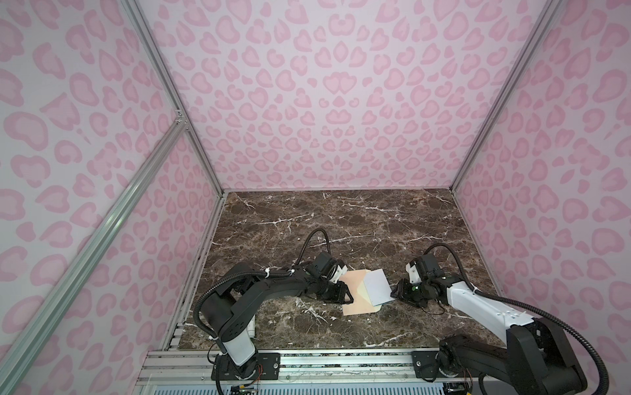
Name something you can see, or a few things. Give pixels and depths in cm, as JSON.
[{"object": "aluminium frame diagonal bar", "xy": [150, 165], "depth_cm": 75.6}]
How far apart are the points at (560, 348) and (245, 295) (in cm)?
56.4
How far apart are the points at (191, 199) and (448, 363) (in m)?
1.07
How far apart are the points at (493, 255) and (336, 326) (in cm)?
71.1
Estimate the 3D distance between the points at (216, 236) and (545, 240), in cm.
120.5
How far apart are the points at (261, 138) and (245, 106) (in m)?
0.14
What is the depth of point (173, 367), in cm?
76.4
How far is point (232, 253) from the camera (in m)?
1.01
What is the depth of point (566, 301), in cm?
71.1
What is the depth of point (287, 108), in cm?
96.3
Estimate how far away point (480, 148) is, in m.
1.05
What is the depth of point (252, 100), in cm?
93.6
